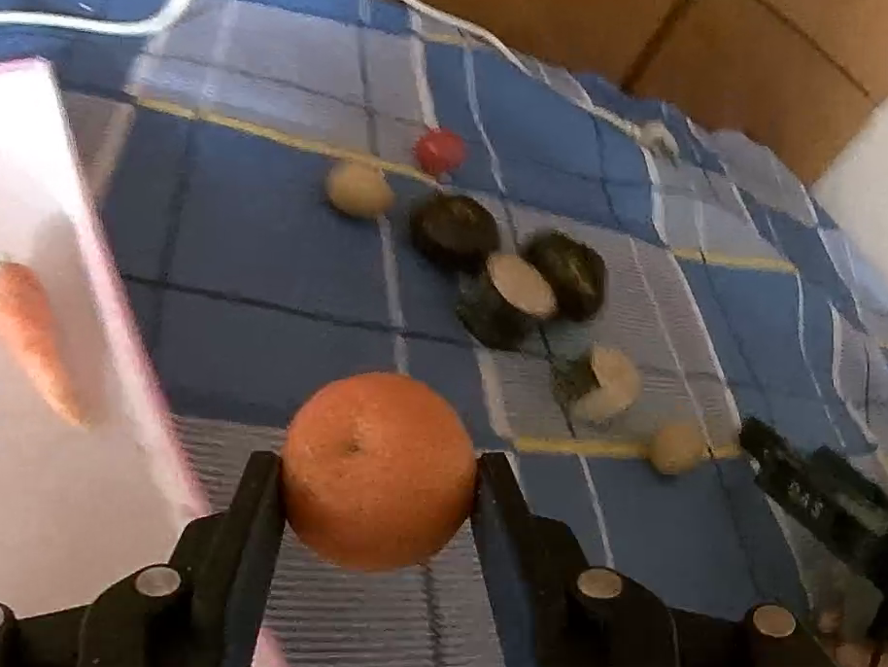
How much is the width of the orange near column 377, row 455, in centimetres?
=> 3.5 cm
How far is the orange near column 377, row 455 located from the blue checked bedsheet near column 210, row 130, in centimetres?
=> 22.2 cm
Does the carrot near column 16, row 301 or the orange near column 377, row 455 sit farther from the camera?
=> The carrot
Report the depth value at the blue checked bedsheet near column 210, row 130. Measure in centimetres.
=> 27.6 cm
